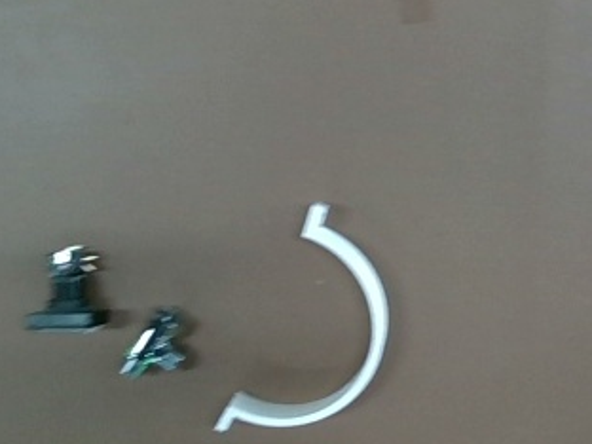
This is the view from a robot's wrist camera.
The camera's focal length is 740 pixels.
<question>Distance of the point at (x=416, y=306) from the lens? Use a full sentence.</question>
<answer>The camera depth at the point at (x=416, y=306) is 57.0 cm.</answer>
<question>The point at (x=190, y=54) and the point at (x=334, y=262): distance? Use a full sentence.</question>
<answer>Going straight from the point at (x=190, y=54) to the point at (x=334, y=262) covers 19.3 cm.</answer>
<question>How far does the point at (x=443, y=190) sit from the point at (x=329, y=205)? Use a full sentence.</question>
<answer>A straight line from the point at (x=329, y=205) to the point at (x=443, y=190) would be 8.9 cm long.</answer>
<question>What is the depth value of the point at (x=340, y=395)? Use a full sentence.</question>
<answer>From the look of it, the point at (x=340, y=395) is 58.3 cm from the camera.</answer>
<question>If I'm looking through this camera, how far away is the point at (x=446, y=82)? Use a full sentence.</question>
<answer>The estimated depth of the point at (x=446, y=82) from the camera is 54.1 cm.</answer>
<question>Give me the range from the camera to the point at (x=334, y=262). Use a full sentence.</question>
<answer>In this image, the depth of the point at (x=334, y=262) is roughly 57.8 cm.</answer>
